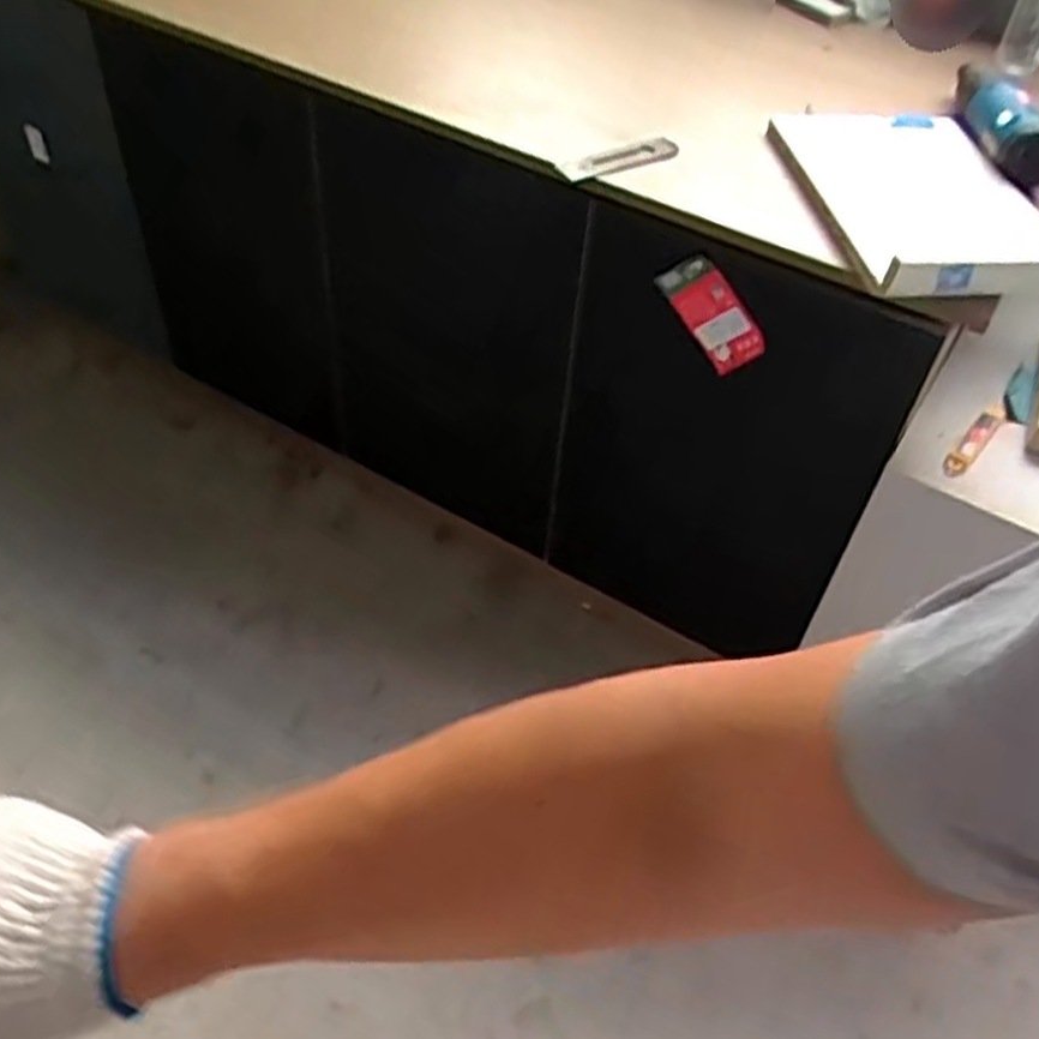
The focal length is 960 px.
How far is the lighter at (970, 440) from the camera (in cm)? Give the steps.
Edge pixels: (1001, 406), (946, 475)
Real span ~ 9.4 cm
Span in pixels = sqrt((1001 - 946)**2 + (475 - 406)**2) = 88 px
Distance from the camera = focal length * real span / span in pixels = 960 * 9.4 / 88 = 102.5 cm
